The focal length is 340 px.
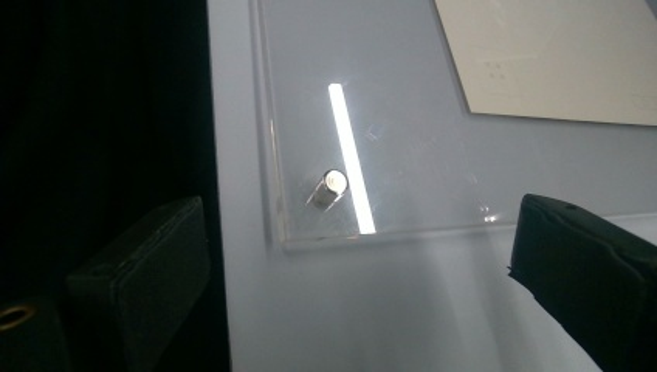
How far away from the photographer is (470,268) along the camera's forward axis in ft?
0.457

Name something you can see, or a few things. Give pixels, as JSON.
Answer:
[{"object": "small silver peg", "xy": [329, 188]}]

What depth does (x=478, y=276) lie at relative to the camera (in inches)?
5.46
